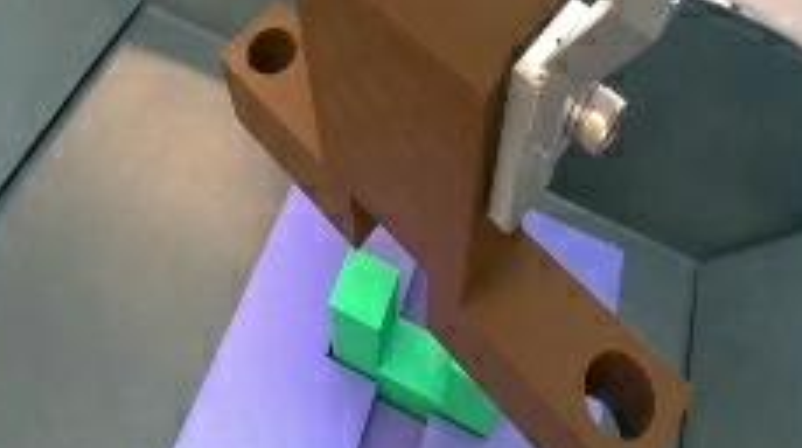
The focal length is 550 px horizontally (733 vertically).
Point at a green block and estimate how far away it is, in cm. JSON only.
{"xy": [362, 299], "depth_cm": 29.8}
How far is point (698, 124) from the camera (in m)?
0.387
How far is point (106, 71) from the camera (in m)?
0.493
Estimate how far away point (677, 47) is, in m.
0.368
